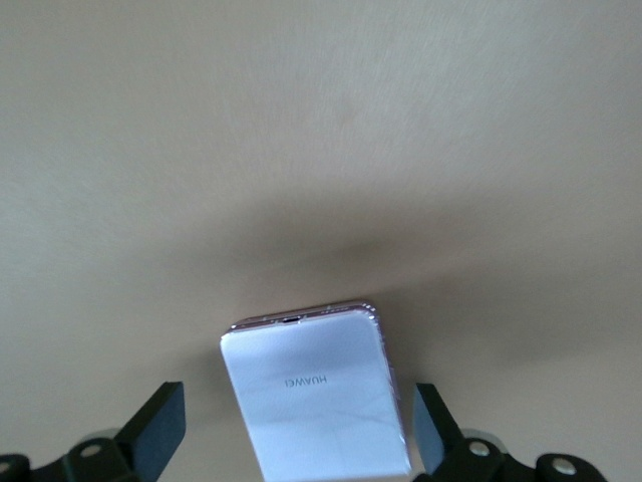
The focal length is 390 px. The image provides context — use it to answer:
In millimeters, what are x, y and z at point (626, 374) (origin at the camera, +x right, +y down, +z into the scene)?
(127, 54, 162)

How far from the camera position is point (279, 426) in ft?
0.567

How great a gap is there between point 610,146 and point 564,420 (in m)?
0.117

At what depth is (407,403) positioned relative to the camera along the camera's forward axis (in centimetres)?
17.7

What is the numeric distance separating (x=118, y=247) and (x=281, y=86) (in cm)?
10.2

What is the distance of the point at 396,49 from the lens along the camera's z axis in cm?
14.7

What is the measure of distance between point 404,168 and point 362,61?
44mm

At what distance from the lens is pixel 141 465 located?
11.7 cm

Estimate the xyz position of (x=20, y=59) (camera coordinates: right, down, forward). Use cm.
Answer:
(-12.9, -7.9, 16.4)

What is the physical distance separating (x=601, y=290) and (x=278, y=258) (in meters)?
0.134

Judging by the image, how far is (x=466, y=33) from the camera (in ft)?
0.470

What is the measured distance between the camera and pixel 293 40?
15.0cm

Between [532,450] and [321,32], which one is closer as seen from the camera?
[321,32]

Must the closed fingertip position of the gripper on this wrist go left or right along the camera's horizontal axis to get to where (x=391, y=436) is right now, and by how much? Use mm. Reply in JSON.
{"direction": "right", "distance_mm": 40}

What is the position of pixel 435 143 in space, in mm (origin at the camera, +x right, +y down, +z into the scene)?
(44, -40, 152)

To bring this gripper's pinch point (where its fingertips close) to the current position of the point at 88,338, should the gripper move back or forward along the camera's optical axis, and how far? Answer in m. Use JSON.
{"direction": "forward", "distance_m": 0.024}

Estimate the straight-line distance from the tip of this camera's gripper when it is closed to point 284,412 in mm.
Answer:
15

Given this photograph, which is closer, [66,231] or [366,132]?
[366,132]

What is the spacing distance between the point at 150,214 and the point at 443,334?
13.9 centimetres

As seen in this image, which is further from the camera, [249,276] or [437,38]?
[249,276]

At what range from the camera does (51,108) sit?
16.7cm

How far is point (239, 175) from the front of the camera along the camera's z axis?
16.4cm

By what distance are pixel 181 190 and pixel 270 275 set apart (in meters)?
0.053

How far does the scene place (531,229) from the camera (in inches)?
6.09

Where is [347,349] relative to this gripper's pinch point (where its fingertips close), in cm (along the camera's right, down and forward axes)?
(2.0, -2.0, -0.5)
